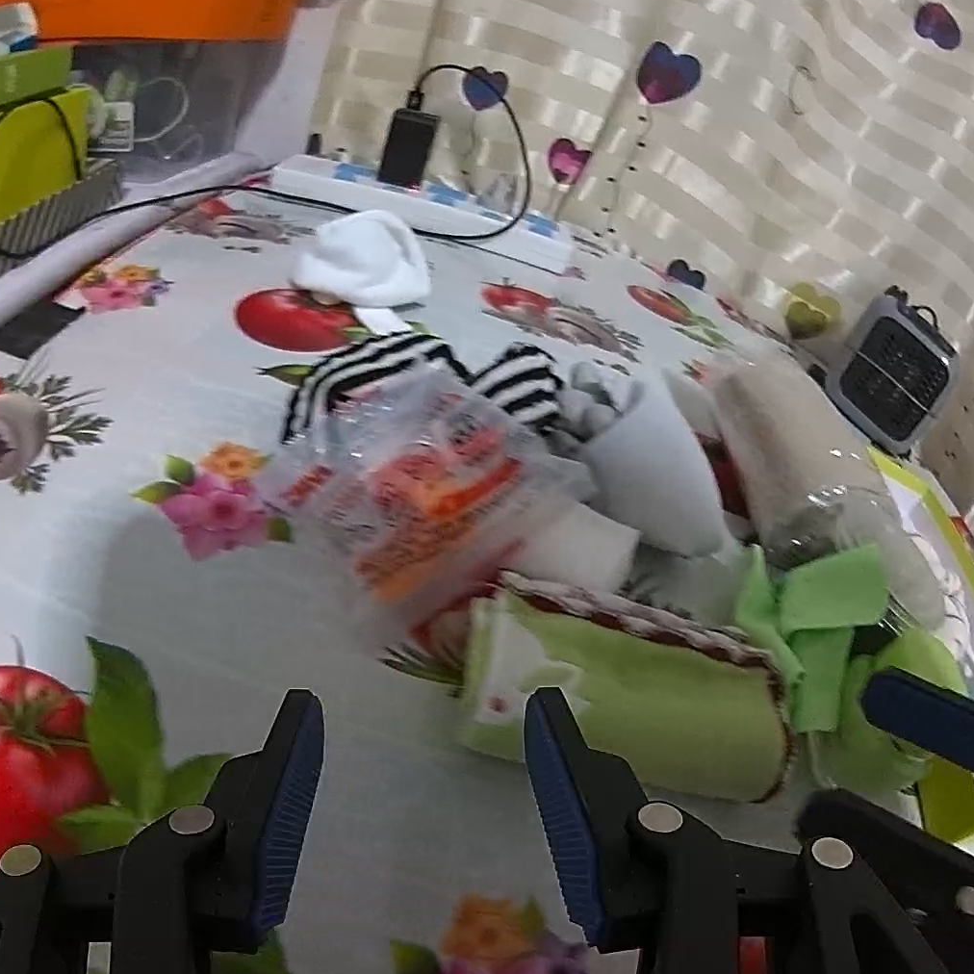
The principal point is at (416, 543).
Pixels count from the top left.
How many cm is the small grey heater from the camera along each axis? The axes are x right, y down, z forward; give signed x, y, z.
[44.5, -16.4, 40.8]

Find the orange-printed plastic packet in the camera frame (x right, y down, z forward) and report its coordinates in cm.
[0.0, -2.0, 17.7]

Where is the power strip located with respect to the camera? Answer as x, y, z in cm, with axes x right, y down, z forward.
[1.1, -27.0, 41.1]

